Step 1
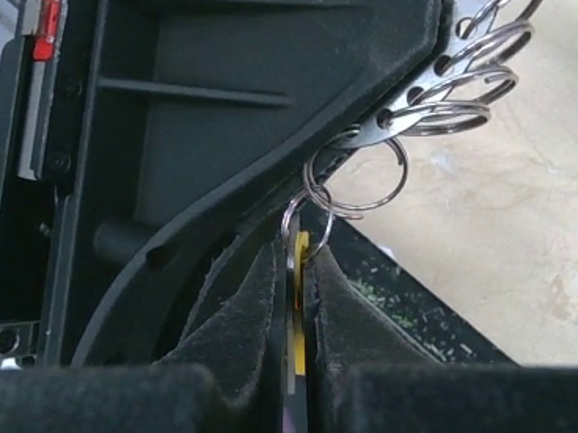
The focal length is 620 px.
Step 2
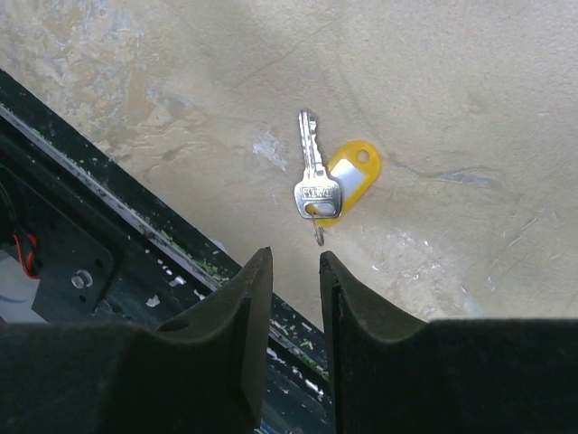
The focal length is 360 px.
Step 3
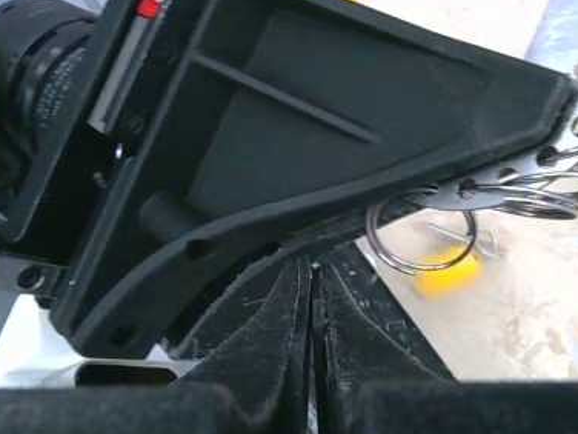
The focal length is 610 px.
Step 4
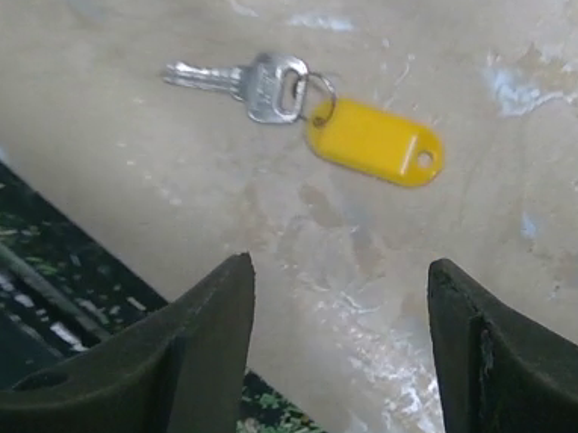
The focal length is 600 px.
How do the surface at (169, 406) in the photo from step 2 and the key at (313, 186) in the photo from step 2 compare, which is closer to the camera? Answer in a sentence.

Between the key at (313, 186) in the photo from step 2 and the surface at (169, 406) in the photo from step 2, the nearer to the camera turns out to be the surface at (169, 406) in the photo from step 2.

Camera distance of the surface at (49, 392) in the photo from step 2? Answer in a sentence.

The distance from the camera to the surface at (49, 392) in the photo from step 2 is 1.2 inches.

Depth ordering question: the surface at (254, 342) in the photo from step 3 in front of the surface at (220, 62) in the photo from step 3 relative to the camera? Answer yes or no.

yes

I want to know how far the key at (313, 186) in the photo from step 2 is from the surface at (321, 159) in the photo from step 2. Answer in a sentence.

Going straight from the key at (313, 186) in the photo from step 2 to the surface at (321, 159) in the photo from step 2 covers 0.6 inches.

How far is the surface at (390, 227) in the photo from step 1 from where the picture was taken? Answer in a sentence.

From the look of it, the surface at (390, 227) in the photo from step 1 is 15.6 inches from the camera.

